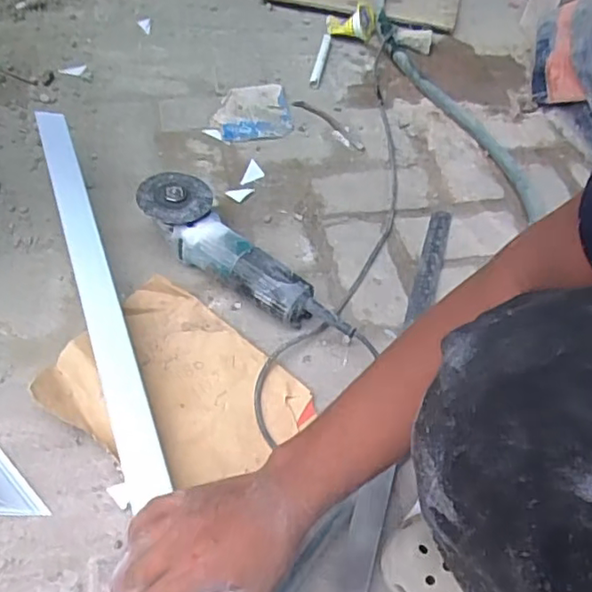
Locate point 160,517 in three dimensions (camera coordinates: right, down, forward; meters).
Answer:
(-0.106, 0.173, 0.477)

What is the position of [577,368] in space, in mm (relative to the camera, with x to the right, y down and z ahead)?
(96, 25, 213)

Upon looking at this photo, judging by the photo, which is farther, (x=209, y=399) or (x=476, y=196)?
(x=476, y=196)

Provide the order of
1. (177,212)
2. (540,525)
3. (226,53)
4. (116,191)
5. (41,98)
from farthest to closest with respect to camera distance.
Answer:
(226,53) > (41,98) > (116,191) > (177,212) > (540,525)

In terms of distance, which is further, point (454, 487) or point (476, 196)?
point (476, 196)

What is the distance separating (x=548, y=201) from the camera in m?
0.96

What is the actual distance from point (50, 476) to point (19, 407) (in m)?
0.09

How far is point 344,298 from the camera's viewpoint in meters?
0.81

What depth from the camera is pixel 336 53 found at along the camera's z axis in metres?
1.17

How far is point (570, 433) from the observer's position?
0.669 ft

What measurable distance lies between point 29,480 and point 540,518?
0.56 meters

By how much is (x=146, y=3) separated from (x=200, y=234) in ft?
2.41

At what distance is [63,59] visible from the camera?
1094mm

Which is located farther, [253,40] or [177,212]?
[253,40]

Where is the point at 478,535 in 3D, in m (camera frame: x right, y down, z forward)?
(0.070, 0.092, 0.238)

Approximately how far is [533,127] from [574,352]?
38.01 inches

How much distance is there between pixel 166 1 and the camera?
1.25m

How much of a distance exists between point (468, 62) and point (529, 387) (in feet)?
3.65

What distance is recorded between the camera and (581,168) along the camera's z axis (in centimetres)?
101.4

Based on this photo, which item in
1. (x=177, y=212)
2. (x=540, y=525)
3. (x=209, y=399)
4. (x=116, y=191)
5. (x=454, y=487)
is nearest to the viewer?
(x=540, y=525)

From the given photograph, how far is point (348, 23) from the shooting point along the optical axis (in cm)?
118.9

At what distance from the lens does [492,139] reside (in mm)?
1043

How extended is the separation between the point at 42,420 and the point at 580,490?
592 mm
